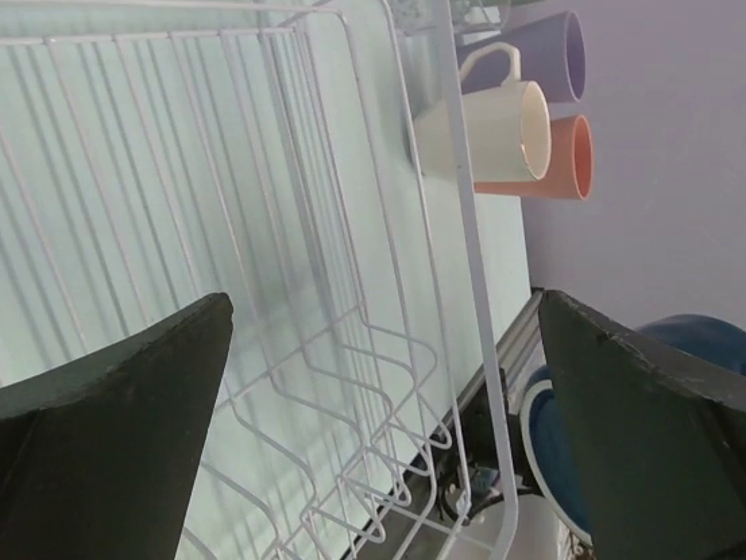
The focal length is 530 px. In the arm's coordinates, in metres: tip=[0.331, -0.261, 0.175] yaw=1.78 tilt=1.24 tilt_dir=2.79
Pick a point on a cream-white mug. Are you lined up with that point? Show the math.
Cream-white mug: at (507, 118)
Where the gripper would land, going straight down: (83, 289)
Error right in the image ≈ 0.274 m
Error up in the image ≈ 0.126 m
Image right, in the arm's axes = (cos(yaw), sin(yaw)) = (cos(1.78), sin(1.78)) = (-0.208, 0.978)
Image up, in the arm's axes = (-sin(yaw), cos(yaw)) = (-0.978, -0.208)
Move = error right × image right + error up × image up = 0.274 × (-0.208, 0.978) + 0.126 × (-0.978, -0.208) = (-0.180, 0.242) m
Target = tip + move = (0.331, -0.261) + (-0.180, 0.242) = (0.151, -0.019) m
Length of the move = √((-0.180)² + 0.242²) = 0.302 m
Lined up (within 0.02 m)? 0.302 ≥ 0.02, so no
